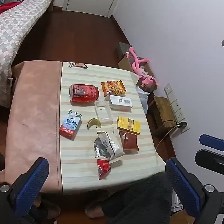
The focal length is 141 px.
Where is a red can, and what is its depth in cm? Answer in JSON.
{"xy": [84, 93], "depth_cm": 52.0}
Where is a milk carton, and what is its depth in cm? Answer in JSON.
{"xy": [70, 124], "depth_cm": 46.3}
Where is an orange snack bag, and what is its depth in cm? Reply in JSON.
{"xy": [113, 88], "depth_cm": 62.2}
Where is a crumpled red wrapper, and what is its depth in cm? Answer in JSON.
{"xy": [104, 167], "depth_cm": 42.5}
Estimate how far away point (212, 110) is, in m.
0.766
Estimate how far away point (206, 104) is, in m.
0.807
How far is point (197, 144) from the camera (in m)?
0.876
